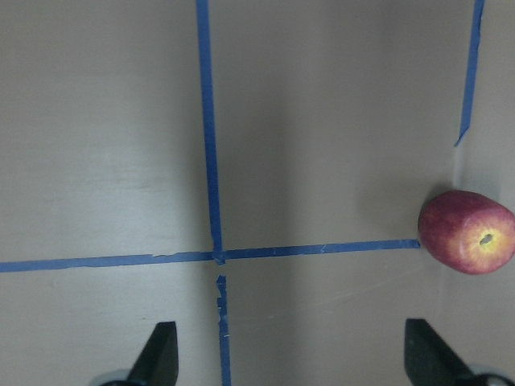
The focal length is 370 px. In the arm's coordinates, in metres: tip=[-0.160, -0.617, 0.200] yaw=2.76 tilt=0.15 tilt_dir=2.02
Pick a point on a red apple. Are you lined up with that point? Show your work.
Red apple: pixel (465, 228)
Spot straight below the gripper: (251, 211)
Offset right in the image ≈ 0.179 m
Offset up in the image ≈ -0.010 m
Image right, in the arm's axes = (cos(yaw), sin(yaw)) = (cos(2.76), sin(2.76)) = (-0.928, 0.372)
Image up, in the arm's axes = (-sin(yaw), cos(yaw)) = (-0.372, -0.928)
Move = offset right × image right + offset up × image up = 0.179 × (-0.928, 0.372) + (-0.010) × (-0.372, -0.928) = (-0.162, 0.076) m
Goal = tip + move = (-0.160, -0.617) + (-0.162, 0.076) = (-0.322, -0.541) m
Distance to move = √((-0.162)² + 0.076²) = 0.179 m
Lined up (within 0.02 m)? 0.179 ≥ 0.02, so no
